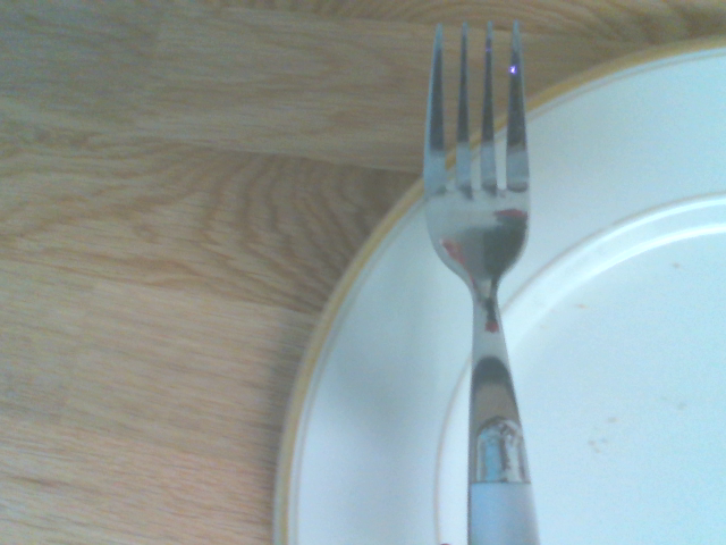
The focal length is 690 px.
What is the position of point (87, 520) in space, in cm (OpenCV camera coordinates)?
(-8.9, 8.1, 22.2)

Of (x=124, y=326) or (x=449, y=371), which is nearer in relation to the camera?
(x=449, y=371)

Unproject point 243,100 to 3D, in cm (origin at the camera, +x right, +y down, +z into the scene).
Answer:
(-4.1, -5.6, 23.5)

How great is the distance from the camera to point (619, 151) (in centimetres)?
19.1

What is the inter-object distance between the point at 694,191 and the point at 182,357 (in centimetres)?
16.2

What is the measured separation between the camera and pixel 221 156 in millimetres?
233

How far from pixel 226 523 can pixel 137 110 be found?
141 millimetres

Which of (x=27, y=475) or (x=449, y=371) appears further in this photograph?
(x=27, y=475)

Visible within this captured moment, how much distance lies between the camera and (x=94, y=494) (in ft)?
0.732

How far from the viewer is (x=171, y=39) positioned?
0.796 ft

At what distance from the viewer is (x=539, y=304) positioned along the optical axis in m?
0.197

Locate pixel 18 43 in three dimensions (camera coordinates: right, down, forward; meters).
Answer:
(-0.125, -0.081, 0.252)

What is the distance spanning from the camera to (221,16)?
241mm

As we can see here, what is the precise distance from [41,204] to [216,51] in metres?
0.081

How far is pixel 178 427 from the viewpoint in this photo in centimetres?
22.2

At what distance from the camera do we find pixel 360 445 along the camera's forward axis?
0.625 feet

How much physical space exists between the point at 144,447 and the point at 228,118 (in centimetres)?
11.2

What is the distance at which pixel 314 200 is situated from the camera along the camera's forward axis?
0.741 ft

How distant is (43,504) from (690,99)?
23.1cm

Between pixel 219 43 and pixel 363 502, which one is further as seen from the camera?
pixel 219 43

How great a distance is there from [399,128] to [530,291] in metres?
0.070
